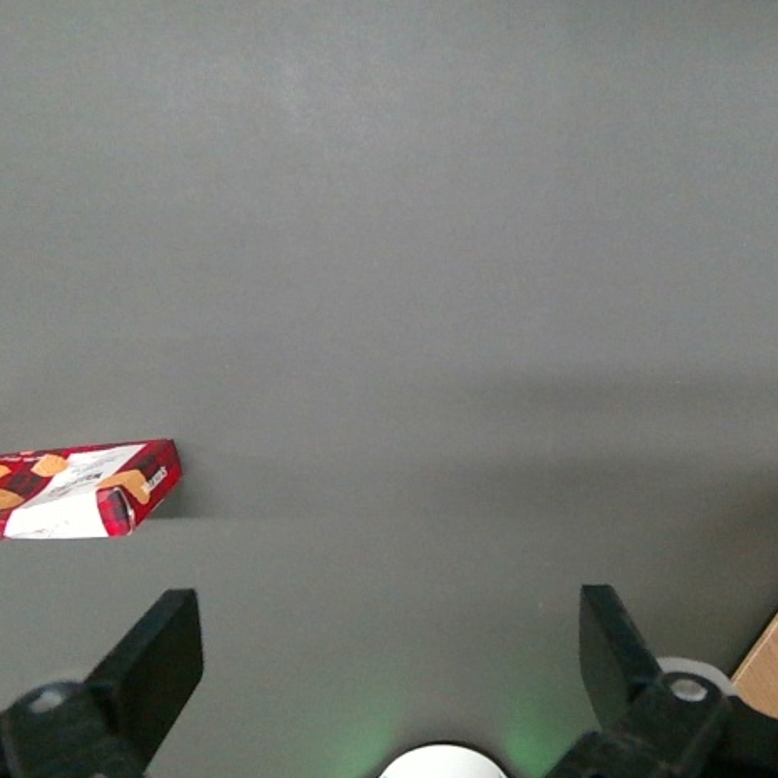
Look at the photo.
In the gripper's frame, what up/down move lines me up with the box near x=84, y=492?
Down: 89 mm.
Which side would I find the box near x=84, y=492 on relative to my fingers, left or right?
Left.
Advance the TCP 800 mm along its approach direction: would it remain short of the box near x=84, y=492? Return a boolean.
False
